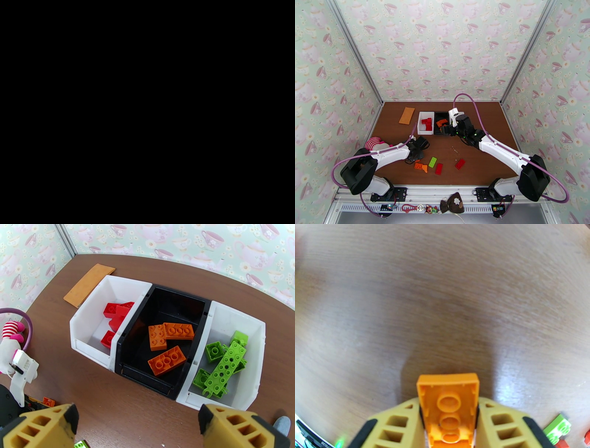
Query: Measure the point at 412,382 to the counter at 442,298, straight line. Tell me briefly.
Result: Between the point at 412,382 and the counter at 442,298, the distance is 0.053 metres.
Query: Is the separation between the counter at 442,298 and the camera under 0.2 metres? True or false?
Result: True.
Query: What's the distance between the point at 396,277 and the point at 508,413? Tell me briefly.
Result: Going straight from the point at 396,277 to the point at 508,413 covers 0.093 metres.
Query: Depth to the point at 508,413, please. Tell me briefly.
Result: The camera is separated from the point at 508,413 by 0.066 metres.
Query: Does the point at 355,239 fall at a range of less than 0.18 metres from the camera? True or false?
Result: True.
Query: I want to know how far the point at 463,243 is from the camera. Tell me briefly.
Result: From the viewpoint of this photo, the point at 463,243 is 0.074 metres away.
